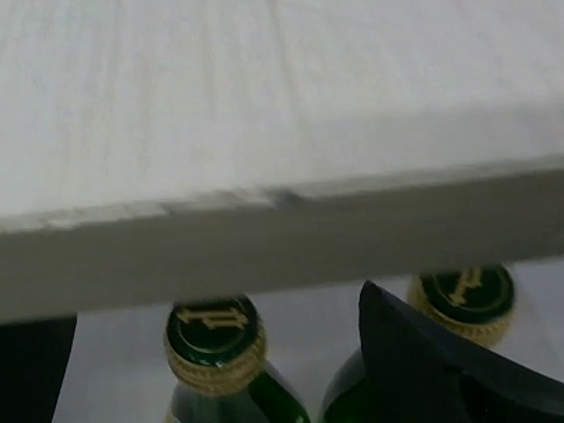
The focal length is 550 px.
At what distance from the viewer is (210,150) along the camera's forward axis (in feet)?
0.155

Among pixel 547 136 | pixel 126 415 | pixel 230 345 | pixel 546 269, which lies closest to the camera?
pixel 547 136

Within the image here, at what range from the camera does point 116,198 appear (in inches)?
1.72

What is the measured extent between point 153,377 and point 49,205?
11.99 inches

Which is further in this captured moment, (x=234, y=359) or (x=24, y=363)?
(x=234, y=359)

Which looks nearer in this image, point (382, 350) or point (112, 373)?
point (382, 350)

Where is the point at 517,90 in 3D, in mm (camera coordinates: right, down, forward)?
(21, -11, 52)

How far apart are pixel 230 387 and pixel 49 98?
0.109 metres

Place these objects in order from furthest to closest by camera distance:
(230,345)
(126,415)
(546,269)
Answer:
(546,269)
(126,415)
(230,345)

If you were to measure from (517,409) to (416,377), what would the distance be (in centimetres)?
3.3

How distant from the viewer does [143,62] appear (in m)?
0.055

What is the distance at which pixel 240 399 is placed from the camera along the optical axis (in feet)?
0.537

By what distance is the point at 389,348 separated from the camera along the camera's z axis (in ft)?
0.392

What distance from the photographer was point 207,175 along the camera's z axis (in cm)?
4.5

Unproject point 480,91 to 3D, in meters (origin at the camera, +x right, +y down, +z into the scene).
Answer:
(0.018, -0.011, 0.052)

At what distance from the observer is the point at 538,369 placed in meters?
0.400

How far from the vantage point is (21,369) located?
4.29 inches

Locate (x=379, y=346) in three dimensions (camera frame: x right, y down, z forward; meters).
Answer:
(0.022, 0.031, 0.128)

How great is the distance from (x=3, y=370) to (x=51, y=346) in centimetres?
2.6

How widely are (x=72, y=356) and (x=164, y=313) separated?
64 mm

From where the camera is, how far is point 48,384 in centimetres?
12.4

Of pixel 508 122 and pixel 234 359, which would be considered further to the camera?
pixel 234 359

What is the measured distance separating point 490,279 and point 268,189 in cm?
12.0
